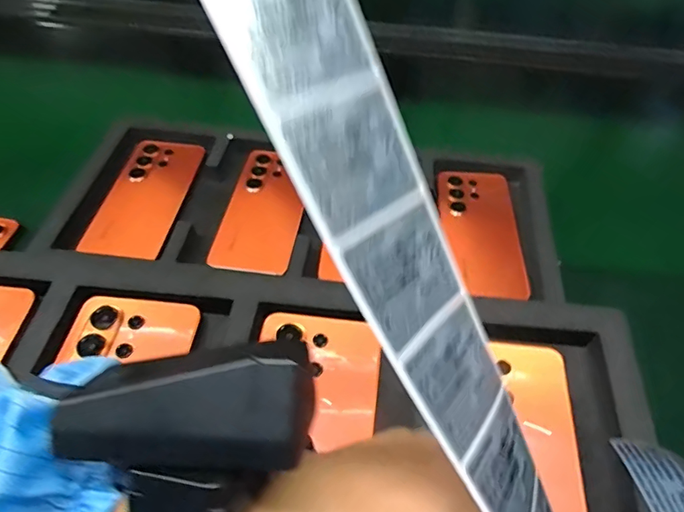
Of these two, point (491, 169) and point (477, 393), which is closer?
point (477, 393)

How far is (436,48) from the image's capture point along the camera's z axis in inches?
33.06

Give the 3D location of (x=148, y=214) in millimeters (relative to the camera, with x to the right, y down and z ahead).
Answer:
(-195, -41, 501)

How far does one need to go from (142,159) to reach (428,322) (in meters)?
0.486

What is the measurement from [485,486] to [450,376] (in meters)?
0.034

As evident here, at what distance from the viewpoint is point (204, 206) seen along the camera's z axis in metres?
0.502

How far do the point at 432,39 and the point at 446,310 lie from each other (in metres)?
0.782

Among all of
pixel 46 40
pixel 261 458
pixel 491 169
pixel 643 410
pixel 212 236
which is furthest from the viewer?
pixel 46 40

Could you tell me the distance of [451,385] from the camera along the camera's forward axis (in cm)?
14.5

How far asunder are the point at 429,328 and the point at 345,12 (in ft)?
0.311

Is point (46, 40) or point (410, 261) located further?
point (46, 40)

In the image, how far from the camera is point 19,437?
5.38 inches

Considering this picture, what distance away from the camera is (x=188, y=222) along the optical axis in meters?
0.480

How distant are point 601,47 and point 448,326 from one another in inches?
34.32

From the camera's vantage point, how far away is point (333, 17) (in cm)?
13.7

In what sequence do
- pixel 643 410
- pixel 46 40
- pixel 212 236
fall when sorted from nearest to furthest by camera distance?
pixel 643 410
pixel 212 236
pixel 46 40

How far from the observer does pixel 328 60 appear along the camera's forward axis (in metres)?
0.136

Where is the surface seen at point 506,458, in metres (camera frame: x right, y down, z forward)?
(0.054, 0.066, 0.152)

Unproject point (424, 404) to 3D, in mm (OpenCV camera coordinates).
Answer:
(24, 43, 136)

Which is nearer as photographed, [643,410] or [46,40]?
[643,410]

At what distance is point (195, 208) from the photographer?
0.501 metres

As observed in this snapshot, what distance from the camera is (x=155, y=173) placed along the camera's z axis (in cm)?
53.4

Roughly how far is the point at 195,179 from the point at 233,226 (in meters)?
0.087
